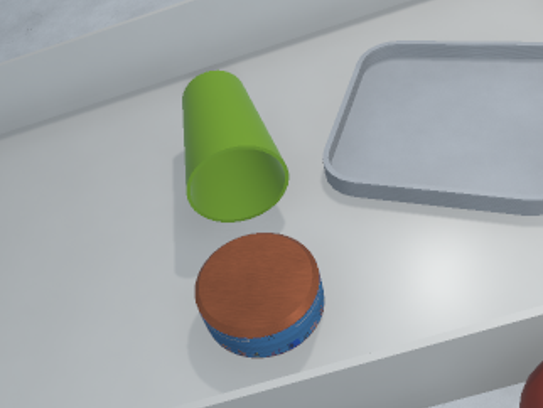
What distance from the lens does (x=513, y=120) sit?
0.533 meters

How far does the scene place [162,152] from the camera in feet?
1.942

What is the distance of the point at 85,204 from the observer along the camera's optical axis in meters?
0.566

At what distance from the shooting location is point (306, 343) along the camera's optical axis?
1.438 ft

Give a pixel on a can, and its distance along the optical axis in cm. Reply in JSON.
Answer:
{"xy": [260, 294], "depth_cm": 42.8}

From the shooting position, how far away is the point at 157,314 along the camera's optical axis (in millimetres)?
475

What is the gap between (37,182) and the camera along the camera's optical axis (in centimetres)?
59.8

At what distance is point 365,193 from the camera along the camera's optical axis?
508 mm

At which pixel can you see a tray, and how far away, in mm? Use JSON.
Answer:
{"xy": [462, 125], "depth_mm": 539}

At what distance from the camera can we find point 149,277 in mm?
500

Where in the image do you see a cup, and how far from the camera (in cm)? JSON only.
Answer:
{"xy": [235, 172], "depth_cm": 54.5}

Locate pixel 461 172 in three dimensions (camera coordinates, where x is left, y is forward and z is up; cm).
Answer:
(-13.8, 50.8, 2.2)
